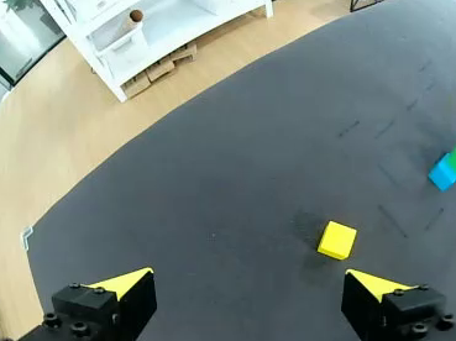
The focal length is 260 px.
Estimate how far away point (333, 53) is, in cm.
37.6
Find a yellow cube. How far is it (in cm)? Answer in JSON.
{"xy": [339, 237], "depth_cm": 24.5}
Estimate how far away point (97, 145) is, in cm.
133.7
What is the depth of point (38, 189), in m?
1.291
